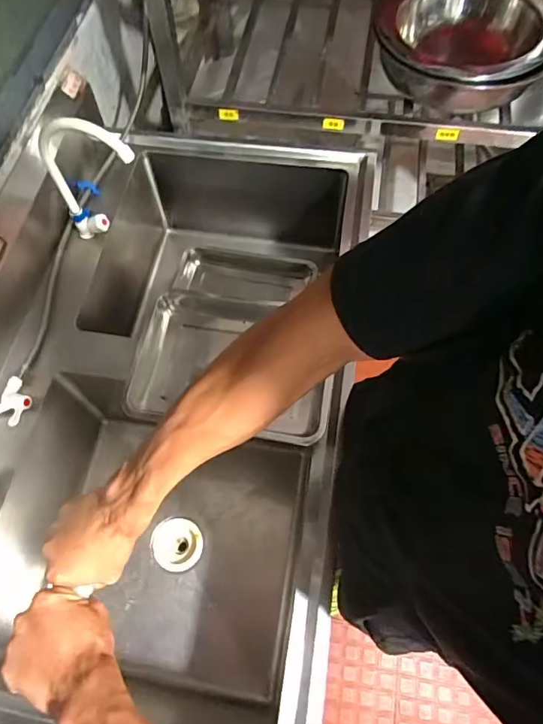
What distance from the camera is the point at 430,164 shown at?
1.823m

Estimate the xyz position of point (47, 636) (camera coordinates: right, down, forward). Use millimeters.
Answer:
(-200, 244, 410)

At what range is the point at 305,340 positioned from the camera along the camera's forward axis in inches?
14.12

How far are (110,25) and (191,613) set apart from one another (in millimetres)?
1389

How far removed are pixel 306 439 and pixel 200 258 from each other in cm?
64.5

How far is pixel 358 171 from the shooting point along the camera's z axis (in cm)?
112.1

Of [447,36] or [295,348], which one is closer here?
[295,348]

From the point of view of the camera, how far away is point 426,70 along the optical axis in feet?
3.309

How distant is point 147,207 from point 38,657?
1.084 m

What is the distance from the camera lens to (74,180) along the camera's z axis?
3.526ft

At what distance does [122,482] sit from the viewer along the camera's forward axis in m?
0.434

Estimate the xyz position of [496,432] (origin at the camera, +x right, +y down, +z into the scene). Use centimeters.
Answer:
(15.6, 4.9, 33.9)

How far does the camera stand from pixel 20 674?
1.296 ft

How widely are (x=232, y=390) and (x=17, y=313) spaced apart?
747 millimetres

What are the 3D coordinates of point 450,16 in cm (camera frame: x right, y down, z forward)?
(41.0, -79.5, 112.3)

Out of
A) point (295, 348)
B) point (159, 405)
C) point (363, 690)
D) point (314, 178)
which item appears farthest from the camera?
point (363, 690)

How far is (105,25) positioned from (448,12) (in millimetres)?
811

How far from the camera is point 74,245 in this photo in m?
0.991

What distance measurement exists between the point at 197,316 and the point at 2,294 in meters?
0.394

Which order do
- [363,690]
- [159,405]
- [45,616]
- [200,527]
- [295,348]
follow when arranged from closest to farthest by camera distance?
1. [295,348]
2. [45,616]
3. [159,405]
4. [200,527]
5. [363,690]

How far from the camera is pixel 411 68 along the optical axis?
0.994m

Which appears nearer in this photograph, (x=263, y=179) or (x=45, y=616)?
(x=45, y=616)

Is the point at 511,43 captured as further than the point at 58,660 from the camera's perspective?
Yes
